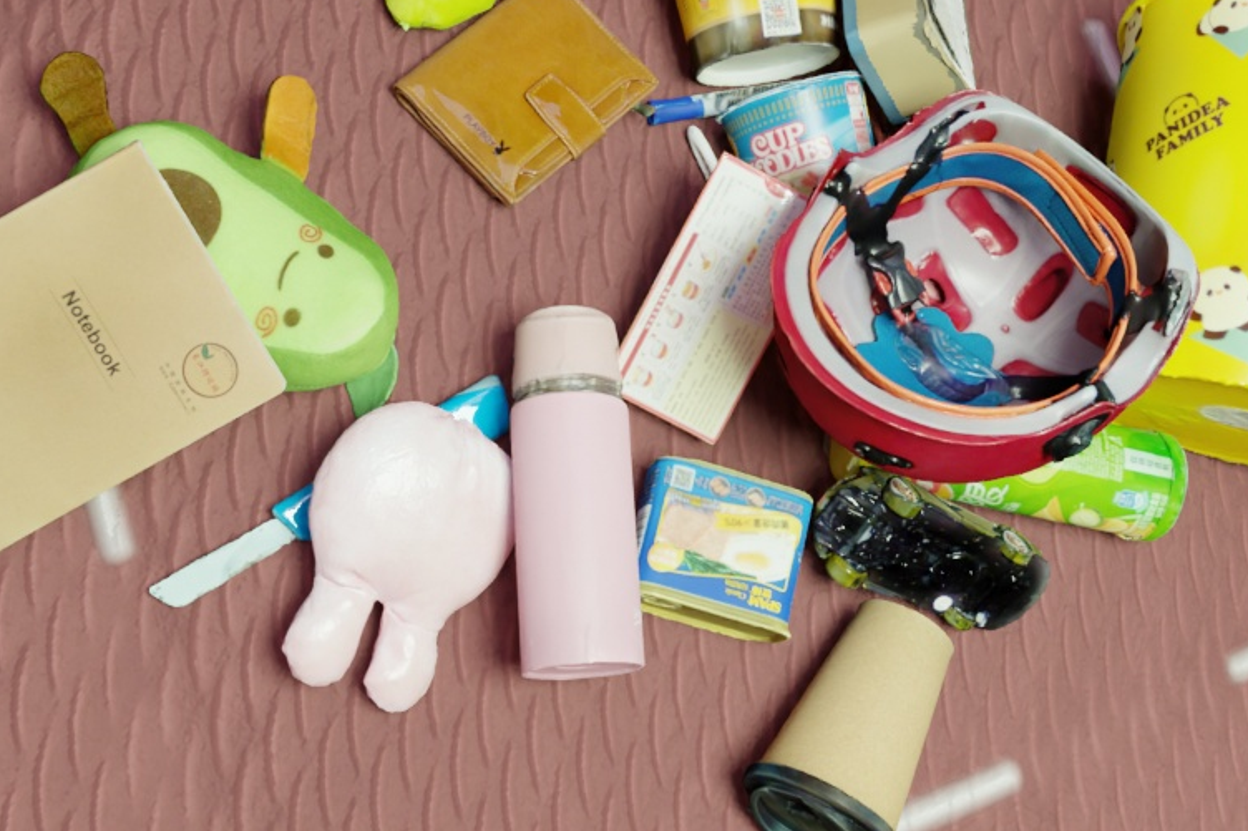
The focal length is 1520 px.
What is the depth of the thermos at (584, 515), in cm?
83.8
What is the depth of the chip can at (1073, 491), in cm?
93.7
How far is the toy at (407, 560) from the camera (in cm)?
82.0
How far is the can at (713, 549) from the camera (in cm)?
87.7
